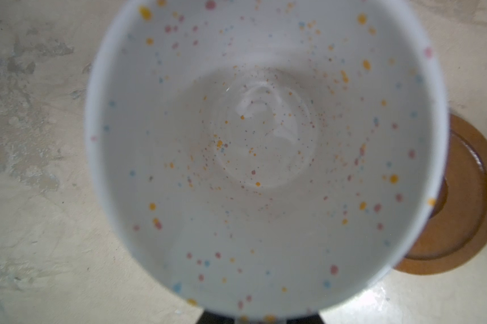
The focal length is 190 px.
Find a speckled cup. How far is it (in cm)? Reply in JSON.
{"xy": [265, 110], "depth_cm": 13.0}
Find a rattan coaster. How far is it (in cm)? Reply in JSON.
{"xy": [464, 218], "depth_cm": 13.4}
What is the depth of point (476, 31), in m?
0.141
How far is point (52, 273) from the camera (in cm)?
16.2
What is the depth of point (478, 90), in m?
0.141
